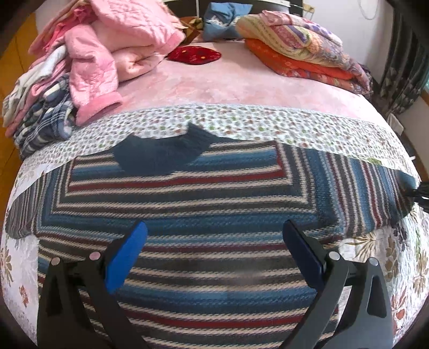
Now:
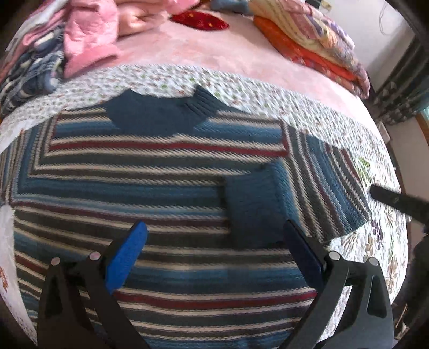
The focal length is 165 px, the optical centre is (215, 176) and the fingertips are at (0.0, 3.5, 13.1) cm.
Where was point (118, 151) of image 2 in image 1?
[126, 190]
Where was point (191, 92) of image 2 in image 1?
[186, 130]
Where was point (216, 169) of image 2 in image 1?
[212, 199]
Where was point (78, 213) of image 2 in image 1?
[93, 242]
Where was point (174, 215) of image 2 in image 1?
[174, 243]
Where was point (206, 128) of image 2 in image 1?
[201, 163]
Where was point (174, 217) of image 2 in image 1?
[174, 245]
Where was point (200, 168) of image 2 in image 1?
[198, 200]
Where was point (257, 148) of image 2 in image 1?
[251, 174]
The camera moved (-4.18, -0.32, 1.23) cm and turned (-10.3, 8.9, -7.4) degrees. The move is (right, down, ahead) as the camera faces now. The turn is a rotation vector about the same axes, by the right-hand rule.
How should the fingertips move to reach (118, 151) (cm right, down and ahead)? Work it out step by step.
In image 1: (126, 190)
Lens distortion: noticeable, but triangulation still works here
With the camera's turn undone = (126, 190) rotated by (10.3, -8.9, 7.4) degrees = (90, 145)
Parallax in x = 90 - 118 = -28 px
Pixels from centre = 90 - 215 = -125 px
Depth = (focal length × move right - pixels from centre × move ahead) / parallax = (165 × (-4.18) - (-125) × 1.23) / (-28) = (-689.7 - (-153.75)) / (-28) = -535.95 / (-28) = 19.1 cm
Right of the camera ≈ -12.8 cm
Down from the camera ≈ -3.4 cm
Offset = (right, down, depth) - fingertips = (-12.8, -3.4, 19.1) - (0.0, 3.5, 13.1) = (-12.8, -6.9, 6.0) cm
Between the fingers? no
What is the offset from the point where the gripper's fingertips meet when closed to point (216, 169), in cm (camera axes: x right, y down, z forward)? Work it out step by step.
In image 1: (212, 199)
Lens distortion: small
With the camera's turn undone = (212, 199) rotated by (10.3, -8.9, 7.4) degrees = (185, 167)
Parallax in x = 185 - 216 = -31 px
Pixels from centre = 185 - 215 = -30 px
Depth = (focal length × move right - pixels from centre × move ahead) / parallax = (165 × (-4.18) - (-30) × 1.23) / (-31) = (-689.7 - (-36.9)) / (-31) = -652.8 / (-31) = 21.1 cm
Right of the camera = (x - centre x) × depth / focal length = (216 - 215) × 21.1 / 165 = 0.1 cm
Down from the camera = (y - centre y) × depth / focal length = (169 - 176) × 21.1 / 165 = -0.9 cm
Offset = (right, down, depth) - fingertips = (0.1, -0.9, 21.1) - (0.0, 3.5, 13.1) = (0.1, -4.4, 8.0) cm
Between the fingers? no
